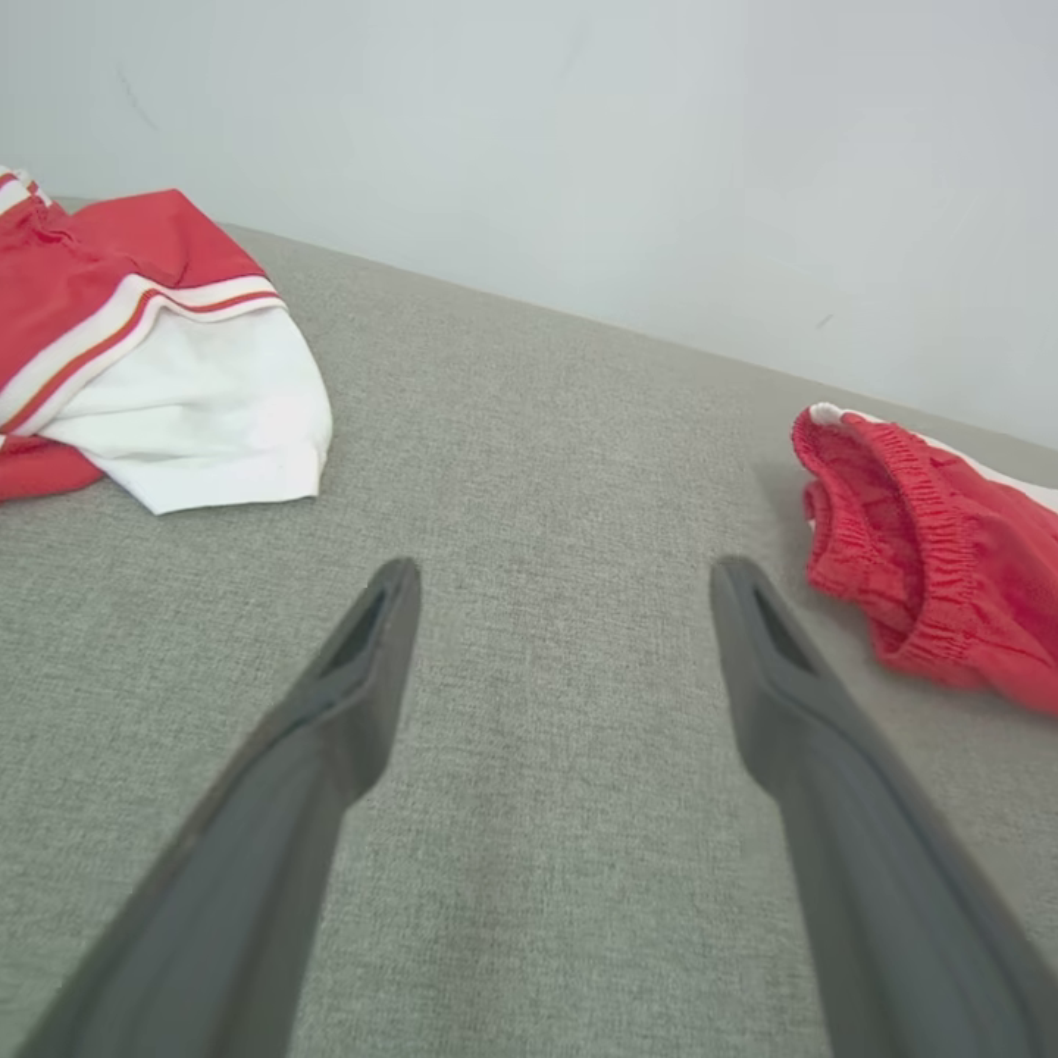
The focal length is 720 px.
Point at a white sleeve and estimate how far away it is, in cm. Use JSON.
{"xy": [199, 420], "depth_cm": 25.5}
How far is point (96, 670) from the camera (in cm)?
19.7
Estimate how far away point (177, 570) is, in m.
0.224
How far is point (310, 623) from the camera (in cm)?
22.3
